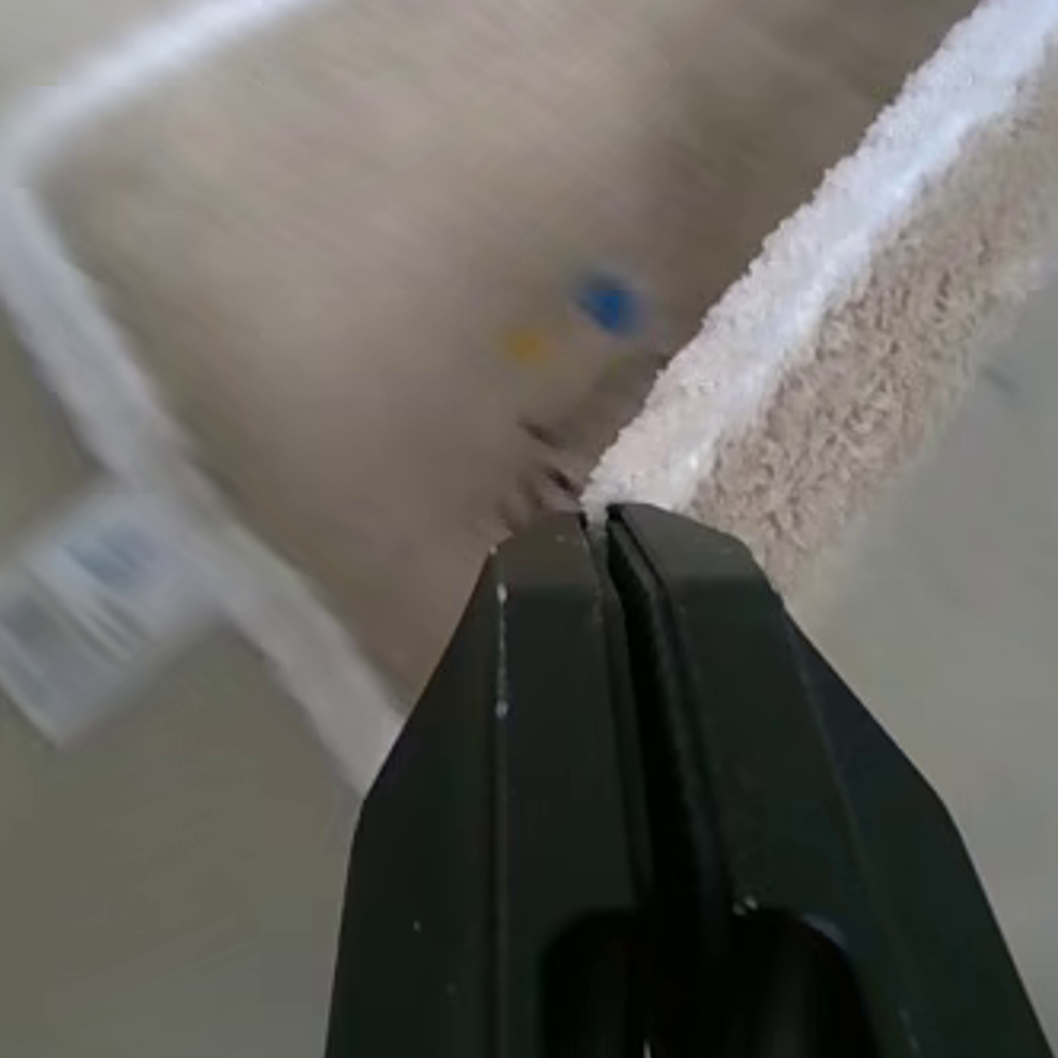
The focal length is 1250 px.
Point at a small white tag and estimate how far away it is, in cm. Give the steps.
Position in the image: (100, 600)
Endpoints: (42, 534), (142, 685)
Apparent span = √((142 - 42)² + (685 - 534)²) = 181 px
Real span ≈ 2.6 cm
Distance from the camera = focal length · real span / apparent span = 1250 · 2.6 / 181 = 18.0 cm
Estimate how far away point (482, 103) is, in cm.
21.2
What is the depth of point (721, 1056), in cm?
6.1
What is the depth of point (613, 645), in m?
0.075
